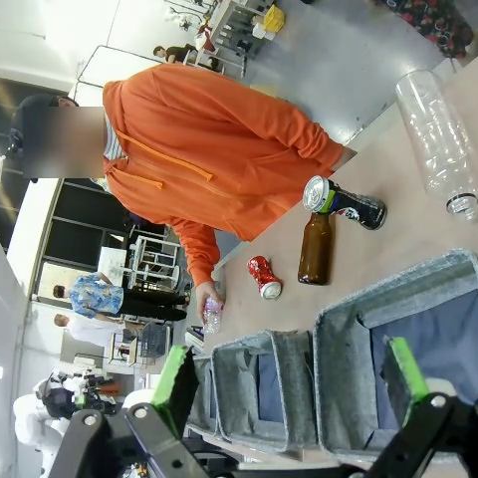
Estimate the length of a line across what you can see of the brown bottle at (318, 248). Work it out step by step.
True size ≈ 5.5 cm
Edges: (302, 247), (330, 250)
Size in pixels = √((330 - 302)² + (250 - 247)²) = 28 px
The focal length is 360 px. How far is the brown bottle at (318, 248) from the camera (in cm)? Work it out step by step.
Distance = focal length × true size / size in pixels = 360 × 5.5 / 28 = 70.7 cm
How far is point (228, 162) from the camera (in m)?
0.81
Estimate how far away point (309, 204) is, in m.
0.54
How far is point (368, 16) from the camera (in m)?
2.34
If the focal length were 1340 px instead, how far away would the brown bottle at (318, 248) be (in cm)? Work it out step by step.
Distance = focal length × true size / size in pixels = 1340 × 5.5 / 28 = 263.2 cm
